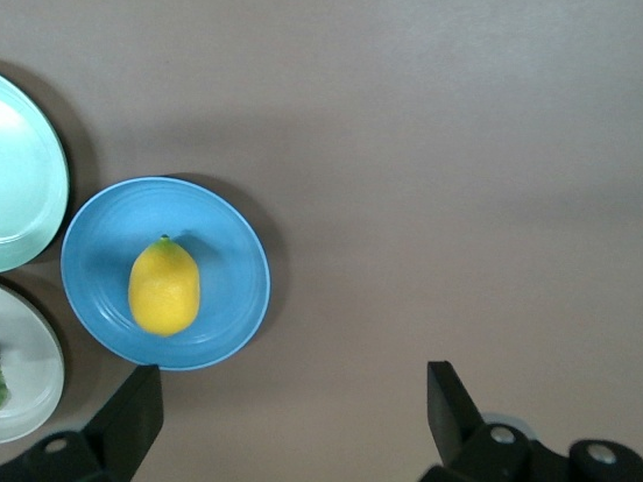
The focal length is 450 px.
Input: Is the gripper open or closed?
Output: Open
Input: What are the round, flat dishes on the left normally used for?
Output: Serving or holding food
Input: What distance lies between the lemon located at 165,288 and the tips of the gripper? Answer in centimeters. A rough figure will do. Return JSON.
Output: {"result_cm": 25}
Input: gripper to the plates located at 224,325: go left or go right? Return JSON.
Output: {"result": "left"}
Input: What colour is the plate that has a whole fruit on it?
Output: Blue
